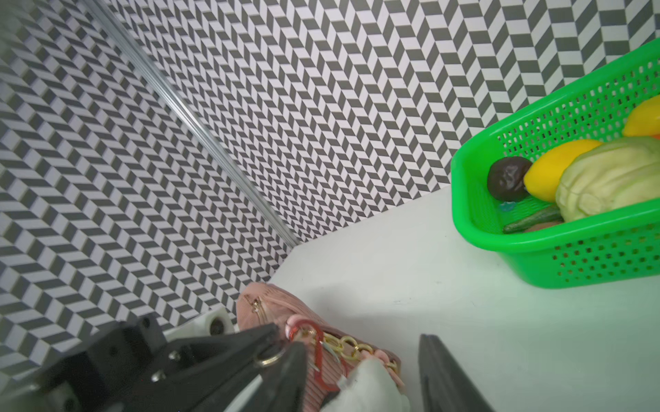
How much space is there between your fingertips and the basket at pixel x=603, y=248? Reply in plain English. The basket at pixel x=603, y=248 is located 21.5 cm from the end effector's fingertips.
